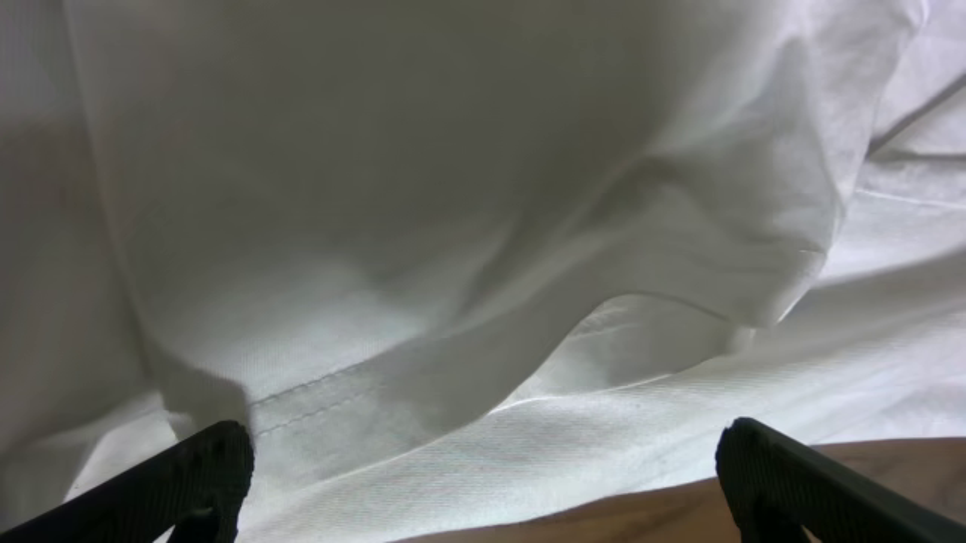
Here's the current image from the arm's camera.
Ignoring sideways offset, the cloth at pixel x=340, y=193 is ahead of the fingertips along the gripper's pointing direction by 0.023 meters.
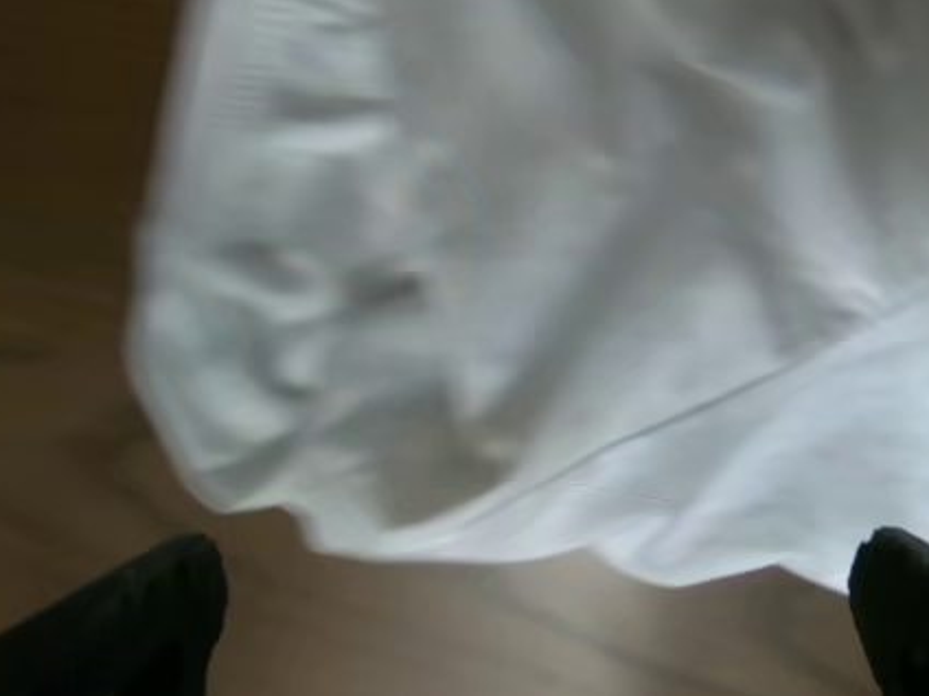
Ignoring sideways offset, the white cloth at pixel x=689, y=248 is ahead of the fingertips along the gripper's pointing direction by 0.084 meters.
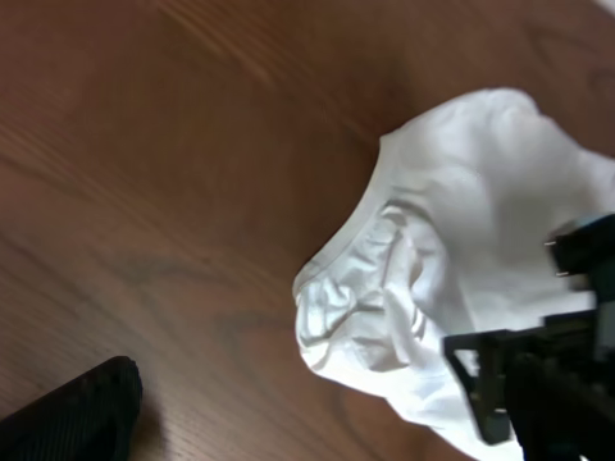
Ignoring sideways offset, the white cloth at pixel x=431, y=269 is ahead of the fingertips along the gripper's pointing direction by 0.244 meters.
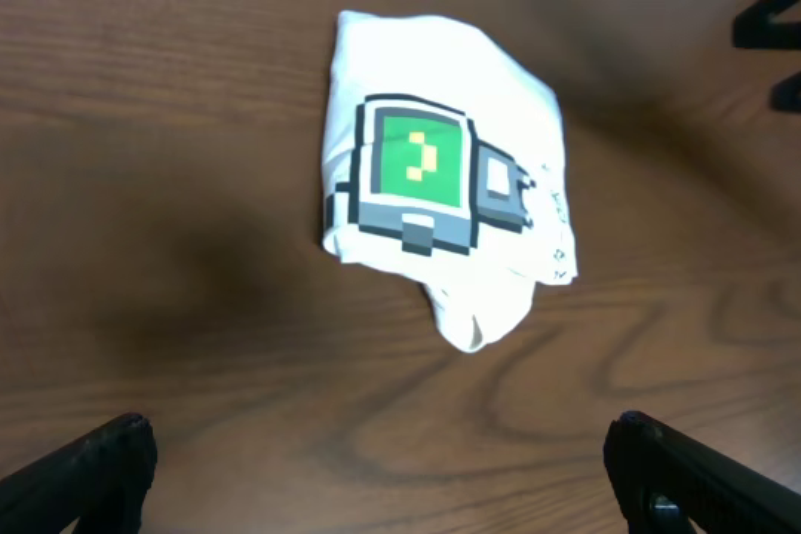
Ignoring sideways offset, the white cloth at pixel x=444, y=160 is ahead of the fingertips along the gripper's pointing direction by 0.233 meters.
